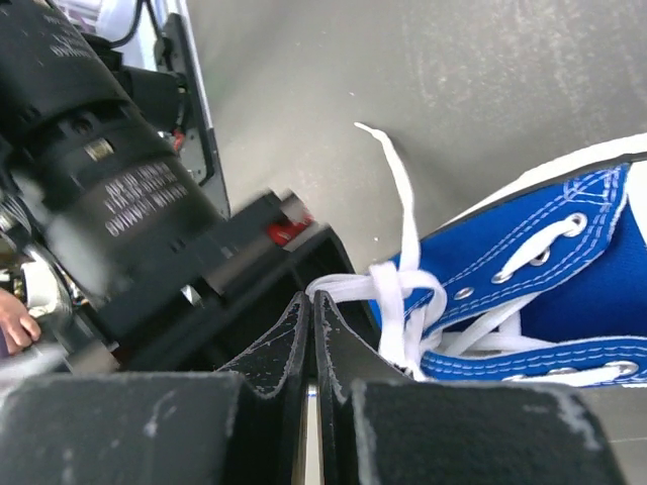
Query: Should the jaws be shifted right to match up with the blue sneaker?
Result: yes
Query: Depth estimate for the blue sneaker, please. In mm, please. Just the number.
Result: 151
